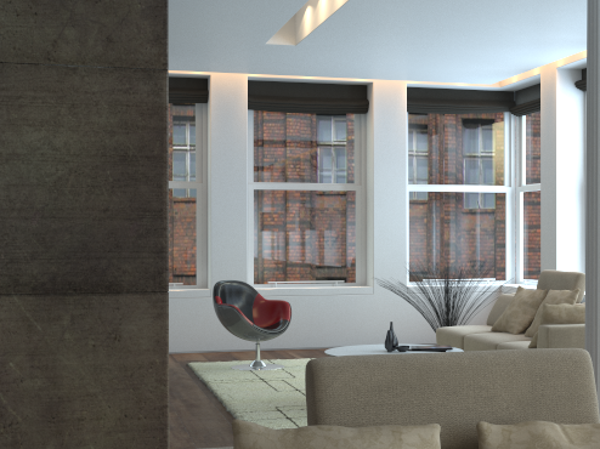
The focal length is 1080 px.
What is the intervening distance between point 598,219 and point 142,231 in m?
2.14

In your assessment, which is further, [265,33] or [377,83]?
[377,83]

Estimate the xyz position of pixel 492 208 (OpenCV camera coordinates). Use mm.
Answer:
(2312, -198, 12799)

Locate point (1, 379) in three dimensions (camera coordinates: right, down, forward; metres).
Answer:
(-1.28, 0.67, 4.81)

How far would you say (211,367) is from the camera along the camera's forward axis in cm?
1029

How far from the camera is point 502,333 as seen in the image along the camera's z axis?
9378 millimetres

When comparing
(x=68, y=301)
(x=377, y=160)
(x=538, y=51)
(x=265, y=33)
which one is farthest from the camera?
(x=377, y=160)

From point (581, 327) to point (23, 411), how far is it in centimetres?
443

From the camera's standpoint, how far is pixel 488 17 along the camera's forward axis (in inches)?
334

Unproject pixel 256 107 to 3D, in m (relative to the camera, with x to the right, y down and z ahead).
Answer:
(-0.47, -1.30, 12.12)

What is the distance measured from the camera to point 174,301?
1172 centimetres

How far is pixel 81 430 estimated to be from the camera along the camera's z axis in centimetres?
487

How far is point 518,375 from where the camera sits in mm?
2801

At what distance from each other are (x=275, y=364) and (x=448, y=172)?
3.68m

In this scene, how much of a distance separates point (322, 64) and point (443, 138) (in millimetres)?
2350

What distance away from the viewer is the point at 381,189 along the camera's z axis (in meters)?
12.2

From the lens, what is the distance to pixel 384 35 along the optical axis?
368 inches

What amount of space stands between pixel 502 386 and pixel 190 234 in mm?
9471

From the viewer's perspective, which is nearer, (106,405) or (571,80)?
(106,405)

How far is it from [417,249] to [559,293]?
3856 millimetres

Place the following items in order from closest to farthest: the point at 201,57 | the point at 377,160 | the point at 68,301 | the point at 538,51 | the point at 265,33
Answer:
the point at 68,301 → the point at 265,33 → the point at 538,51 → the point at 201,57 → the point at 377,160

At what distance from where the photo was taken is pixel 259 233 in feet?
40.2
